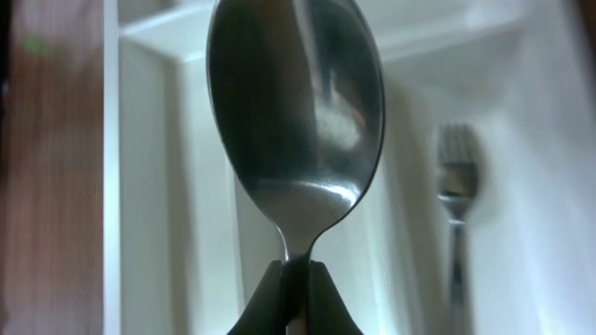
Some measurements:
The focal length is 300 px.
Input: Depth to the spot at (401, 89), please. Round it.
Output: 23 cm
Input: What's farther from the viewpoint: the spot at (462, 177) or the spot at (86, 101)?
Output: the spot at (86, 101)
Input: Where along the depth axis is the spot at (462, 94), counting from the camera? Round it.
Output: 23 cm
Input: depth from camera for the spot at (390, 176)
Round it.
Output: 23 cm
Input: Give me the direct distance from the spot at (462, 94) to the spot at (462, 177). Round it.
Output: 6 cm
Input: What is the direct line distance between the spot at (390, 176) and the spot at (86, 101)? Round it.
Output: 33 cm
